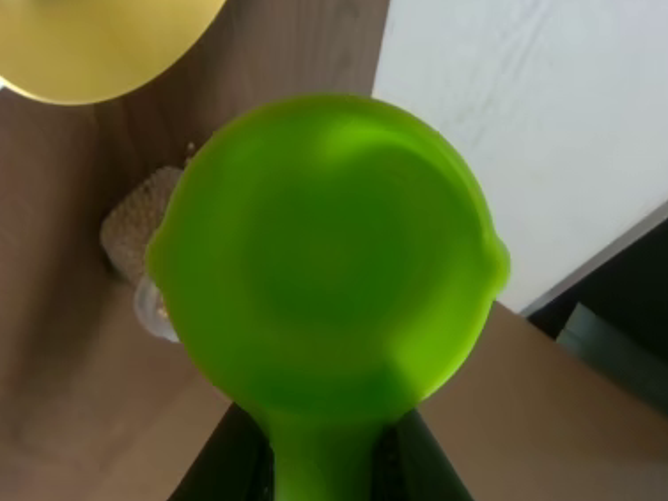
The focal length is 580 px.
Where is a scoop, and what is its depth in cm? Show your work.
Location: (328, 257)
Edges: (206, 373), (496, 237)
Size in the image = √((496 - 206)² + (373 - 237)²) = 320 px
Physical size ≈ 4.3 cm
Depth = focal length · physical size / size in the image = 580 · 4.3 / 320 = 7.8 cm
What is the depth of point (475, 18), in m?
0.554
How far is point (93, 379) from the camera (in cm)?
59.4
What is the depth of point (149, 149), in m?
0.416
